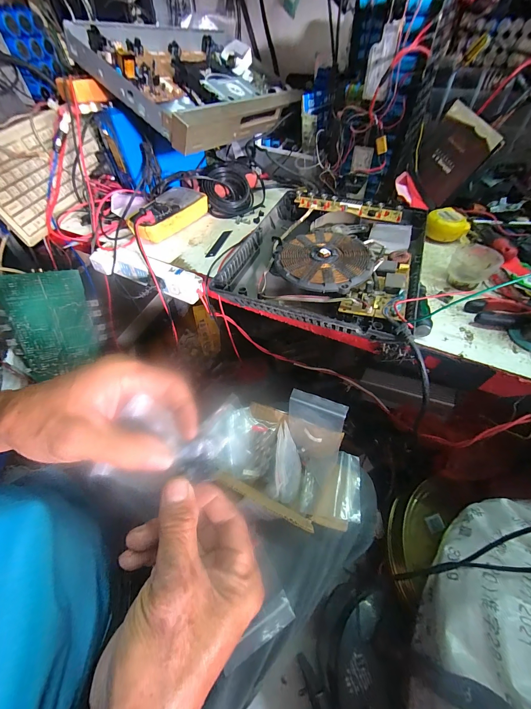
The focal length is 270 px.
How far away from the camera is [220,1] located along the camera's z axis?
0.670m

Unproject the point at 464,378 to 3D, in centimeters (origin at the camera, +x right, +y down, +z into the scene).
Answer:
(28.0, 3.4, 38.3)

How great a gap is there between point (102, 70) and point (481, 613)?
0.944 m

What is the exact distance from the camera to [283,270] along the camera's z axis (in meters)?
0.394

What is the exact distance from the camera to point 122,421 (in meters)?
0.206

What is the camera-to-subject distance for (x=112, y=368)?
204mm

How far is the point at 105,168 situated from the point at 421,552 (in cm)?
104.1

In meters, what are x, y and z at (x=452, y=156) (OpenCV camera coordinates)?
(0.357, -0.378, 0.520)

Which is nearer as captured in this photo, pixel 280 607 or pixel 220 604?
pixel 220 604

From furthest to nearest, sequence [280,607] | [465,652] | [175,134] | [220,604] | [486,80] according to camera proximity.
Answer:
1. [486,80]
2. [175,134]
3. [465,652]
4. [280,607]
5. [220,604]

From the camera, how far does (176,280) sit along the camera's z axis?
48.2 centimetres

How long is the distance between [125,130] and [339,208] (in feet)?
1.466

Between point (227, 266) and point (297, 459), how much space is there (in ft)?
0.983

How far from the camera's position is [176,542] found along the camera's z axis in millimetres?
175

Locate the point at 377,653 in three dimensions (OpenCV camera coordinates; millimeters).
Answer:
(186, 497, 453)

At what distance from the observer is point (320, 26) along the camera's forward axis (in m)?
0.593

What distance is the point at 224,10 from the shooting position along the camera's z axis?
25.35 inches

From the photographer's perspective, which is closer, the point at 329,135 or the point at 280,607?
the point at 280,607

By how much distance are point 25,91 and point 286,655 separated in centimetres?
146.3

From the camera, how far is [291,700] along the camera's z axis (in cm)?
59.2

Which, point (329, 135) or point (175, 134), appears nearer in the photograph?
point (175, 134)

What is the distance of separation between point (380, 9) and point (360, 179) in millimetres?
227

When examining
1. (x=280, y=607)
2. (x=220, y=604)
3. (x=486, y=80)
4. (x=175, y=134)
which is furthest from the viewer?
(x=486, y=80)
